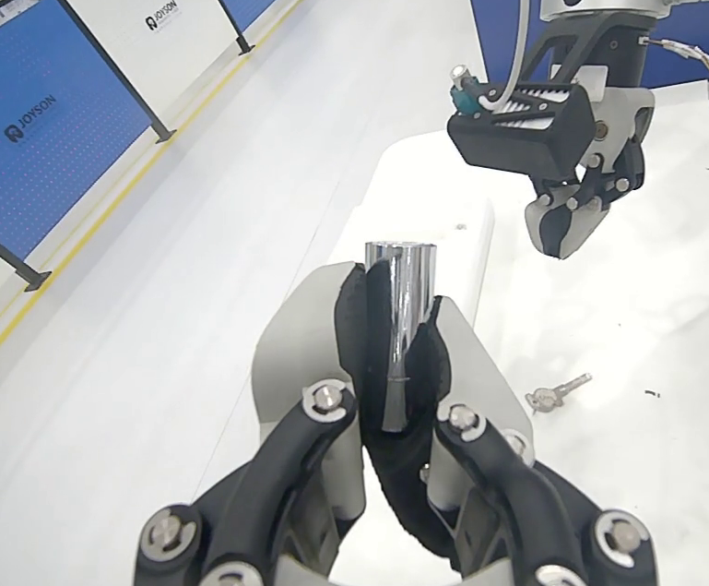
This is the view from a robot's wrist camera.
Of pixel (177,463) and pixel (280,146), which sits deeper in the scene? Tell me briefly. Looks like pixel (280,146).
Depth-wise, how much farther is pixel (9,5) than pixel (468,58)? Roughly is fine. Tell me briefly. Pixel (9,5) is farther by 0.5 m.
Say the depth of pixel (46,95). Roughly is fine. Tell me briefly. Looks like 2.8 m.
